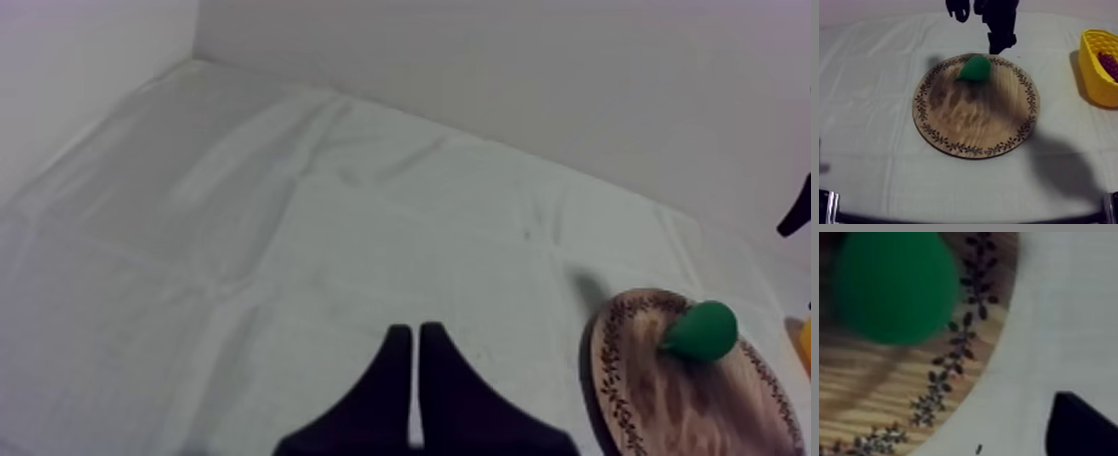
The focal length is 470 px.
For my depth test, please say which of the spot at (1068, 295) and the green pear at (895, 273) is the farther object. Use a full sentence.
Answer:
In terms of distance to the camera, between the spot at (1068, 295) and the green pear at (895, 273) the larger belongs to the spot at (1068, 295).
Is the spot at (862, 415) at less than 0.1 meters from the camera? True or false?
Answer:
false
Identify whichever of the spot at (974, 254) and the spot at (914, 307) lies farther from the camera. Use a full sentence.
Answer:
When the spot at (974, 254) and the spot at (914, 307) are compared by camera distance, the farther is the spot at (974, 254).
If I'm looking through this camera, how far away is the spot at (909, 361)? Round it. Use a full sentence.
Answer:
The z-distance from the camera to the spot at (909, 361) is 0.27 meters.
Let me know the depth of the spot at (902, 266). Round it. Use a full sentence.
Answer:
The camera sees the spot at (902, 266) at a depth of 0.20 meters.
